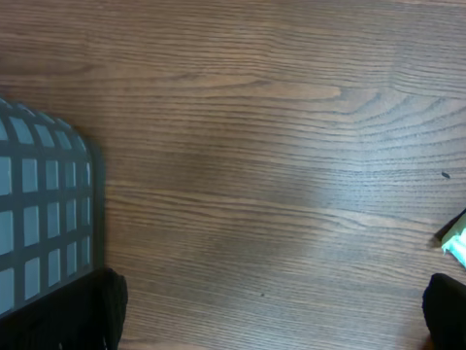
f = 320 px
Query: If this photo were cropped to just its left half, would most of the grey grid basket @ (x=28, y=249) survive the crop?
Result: Yes.
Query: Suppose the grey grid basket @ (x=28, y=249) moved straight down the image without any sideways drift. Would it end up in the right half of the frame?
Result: No.
